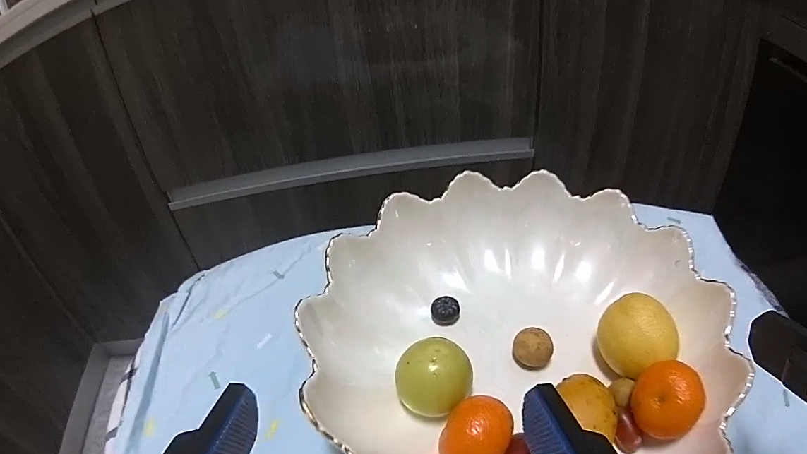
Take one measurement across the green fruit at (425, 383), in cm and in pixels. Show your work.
Real size ≈ 4.8 cm
Edges: (403, 406), (461, 348)
Size in pixels = √((461 - 403)² + (406 - 348)²) = 82 px
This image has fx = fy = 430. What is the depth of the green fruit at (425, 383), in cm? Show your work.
Distance = focal length · real size / size in pixels = 430 · 4.8 / 82 = 25.2 cm
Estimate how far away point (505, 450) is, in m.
0.224
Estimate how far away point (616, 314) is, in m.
0.251
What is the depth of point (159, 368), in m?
0.308
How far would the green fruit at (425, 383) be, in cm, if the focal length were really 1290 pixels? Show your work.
Distance = focal length · real size / size in pixels = 1290 · 4.8 / 82 = 75.5 cm
